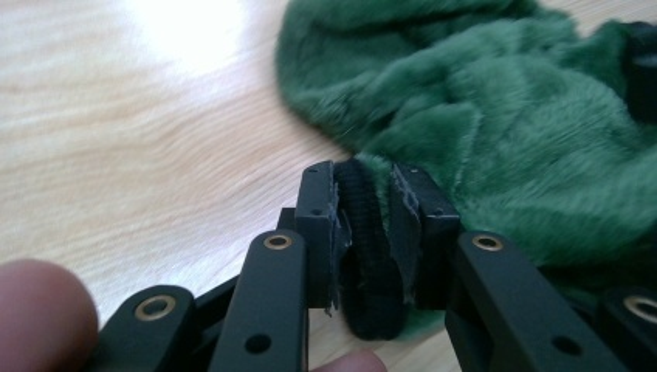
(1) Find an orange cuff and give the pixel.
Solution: not in view
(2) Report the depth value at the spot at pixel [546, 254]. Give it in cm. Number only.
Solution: 9.2
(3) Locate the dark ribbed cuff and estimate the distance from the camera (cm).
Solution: [364, 233], 9.2 centimeters
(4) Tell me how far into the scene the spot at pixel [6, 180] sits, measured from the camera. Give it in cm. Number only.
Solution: 10.5
